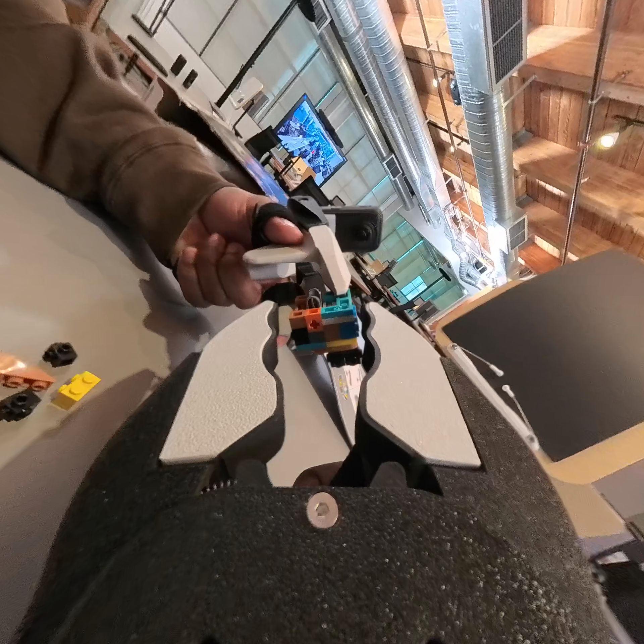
Question: Depth to pixel <260, 46>, please. A rough figure will do.
Answer: 2.5 m

Question: What's the depth to pixel <221, 137>? A rough figure will do.
Answer: 0.5 m

Question: Please tell me the depth of pixel <534, 157> as seen from the camera. A rough figure will do.
Answer: 3.4 m

Question: Which is the closer of the two, pixel <610, 515> or pixel <344, 24>?
Answer: Pixel <610, 515>

Question: Measure the straight-line distance from pixel <344, 24> to pixel <221, 137>. A rough figure will do.
Answer: 5.3 m

Question: please estimate depth for pixel <317, 13>
A rough figure will do.
Answer: 4.4 m

Question: Can you estimate how far pixel <534, 157> is from pixel <317, 13>? A rough figure will do.
Answer: 4.1 m

Question: Tell me the distance between the camera and pixel <417, 321>. A rough figure will do.
Answer: 4.5 m

